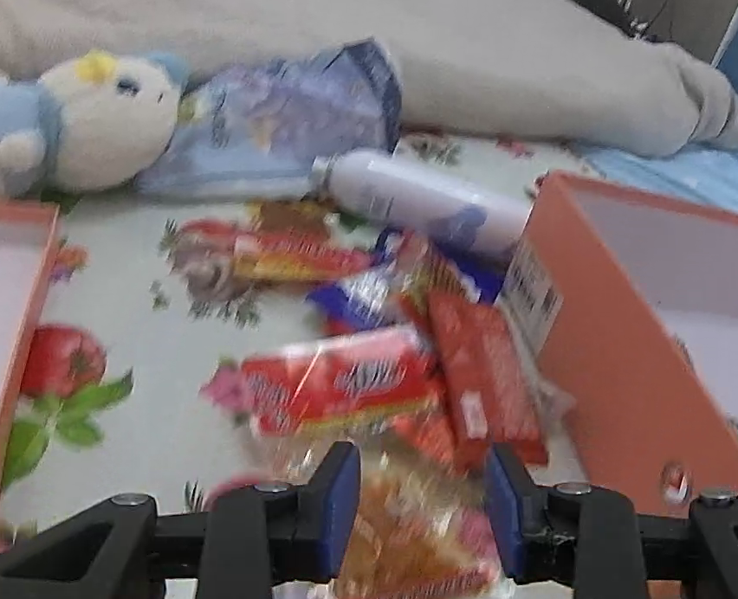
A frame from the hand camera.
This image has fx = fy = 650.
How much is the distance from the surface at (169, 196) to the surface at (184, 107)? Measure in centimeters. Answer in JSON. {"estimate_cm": 7.7}
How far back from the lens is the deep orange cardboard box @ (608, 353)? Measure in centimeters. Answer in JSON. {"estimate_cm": 38.6}
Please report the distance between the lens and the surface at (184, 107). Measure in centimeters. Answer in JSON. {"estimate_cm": 52.7}
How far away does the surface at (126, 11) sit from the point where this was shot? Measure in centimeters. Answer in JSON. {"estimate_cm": 65.2}
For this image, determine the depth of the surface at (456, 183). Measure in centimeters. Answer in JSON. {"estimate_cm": 55.5}
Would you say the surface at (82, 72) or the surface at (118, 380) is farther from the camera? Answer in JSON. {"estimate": "surface at (82, 72)"}
